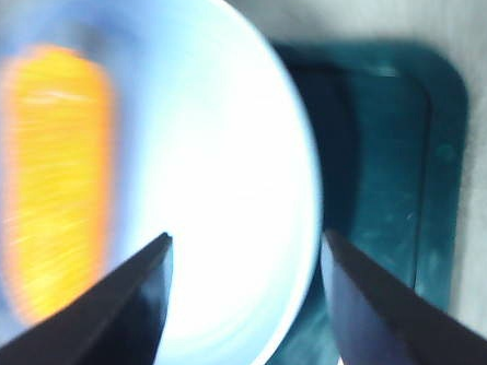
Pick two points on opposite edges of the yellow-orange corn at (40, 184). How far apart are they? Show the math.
Physical size: about 4.9 cm
Edges: (1, 183), (111, 186)
Apparent size = sqrt((111 - 1)^2 + (186 - 183)^2) = 110 px
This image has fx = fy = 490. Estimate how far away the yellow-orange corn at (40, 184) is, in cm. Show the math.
Distance = focal length * physical size / apparent size = 490 * 4.9 / 110 = 21.8 cm
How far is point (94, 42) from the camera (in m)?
0.258
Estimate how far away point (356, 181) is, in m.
0.197
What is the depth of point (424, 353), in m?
0.070
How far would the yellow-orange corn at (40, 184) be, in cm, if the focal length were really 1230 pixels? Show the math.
Distance = focal length * physical size / apparent size = 1230 * 4.9 / 110 = 54.8 cm
